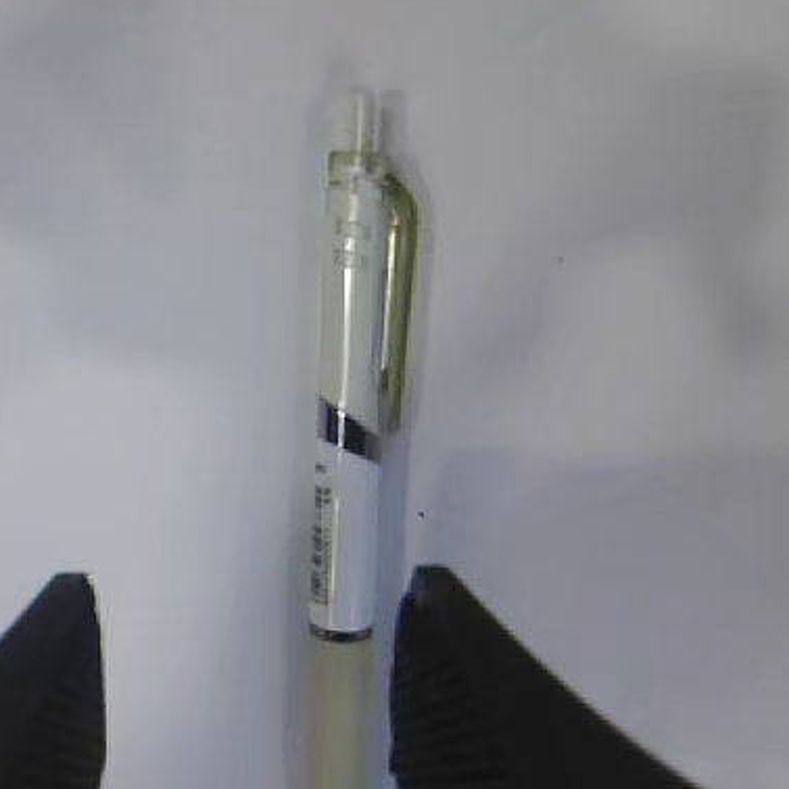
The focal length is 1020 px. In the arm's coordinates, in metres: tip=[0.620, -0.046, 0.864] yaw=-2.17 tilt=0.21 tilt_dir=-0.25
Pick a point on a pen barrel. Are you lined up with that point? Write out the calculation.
Pen barrel: at (339, 664)
Going straight down, the gripper lands at: (263, 436)
Offset right in the picture ≈ 0.014 m
Offset up in the picture ≈ -0.039 m
Picture right, in the arm's axes = (cos(yaw), sin(yaw)) = (cos(-2.17), sin(-2.17)) = (-0.564, -0.826)
Picture up, in the arm's axes = (-sin(yaw), cos(yaw)) = (0.826, -0.564)
Move = offset right × picture right + offset up × picture up = 0.014 × (-0.564, -0.826) + (-0.039) × (0.826, -0.564) = (-0.040, 0.010) m
Goal = tip + move = (0.620, -0.046) + (-0.040, 0.010) = (0.580, -0.036) m
Distance to move = √((-0.040)² + 0.010²) = 0.041 m
Lined up (within 0.02 m)? 0.041 ≥ 0.02, so no
